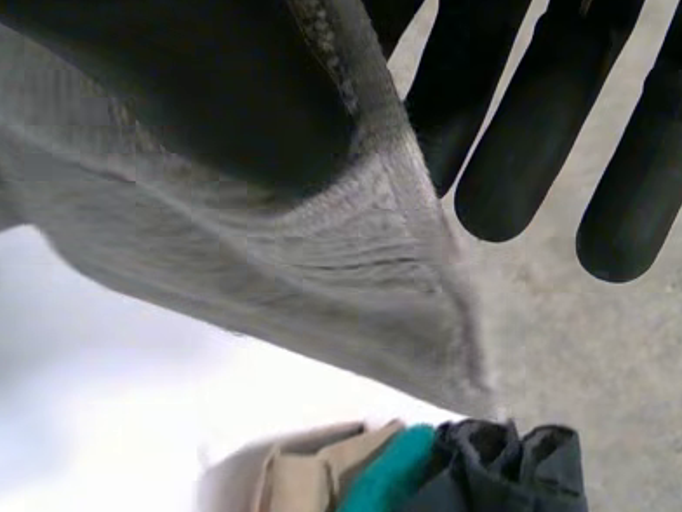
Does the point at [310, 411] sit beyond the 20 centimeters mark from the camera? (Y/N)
Y
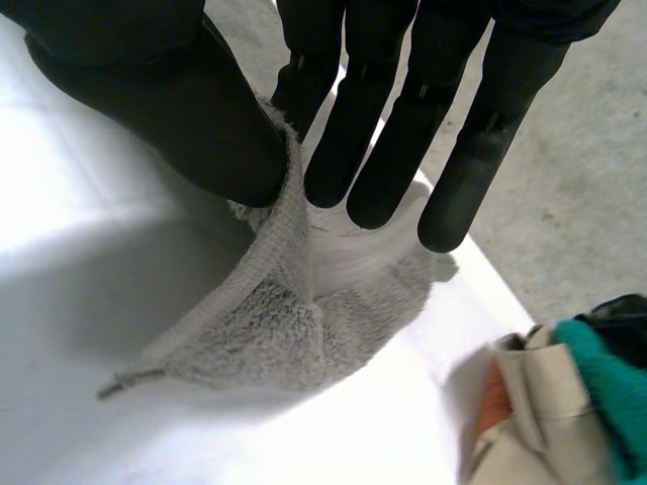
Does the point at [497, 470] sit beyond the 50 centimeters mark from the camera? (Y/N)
N
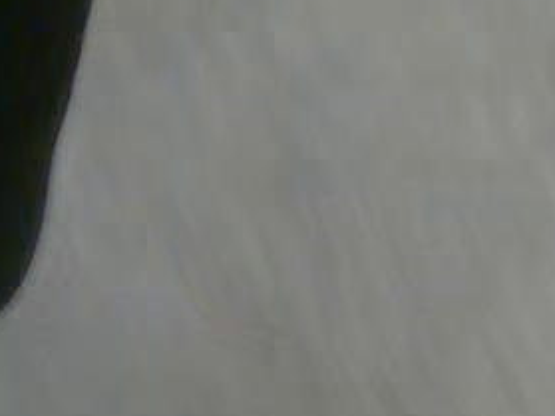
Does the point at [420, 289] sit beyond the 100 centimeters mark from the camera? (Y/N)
N
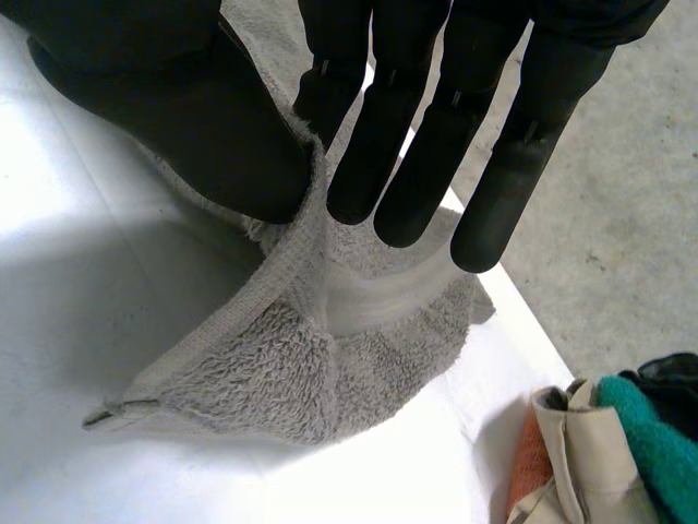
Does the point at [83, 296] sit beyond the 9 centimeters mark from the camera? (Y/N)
Y
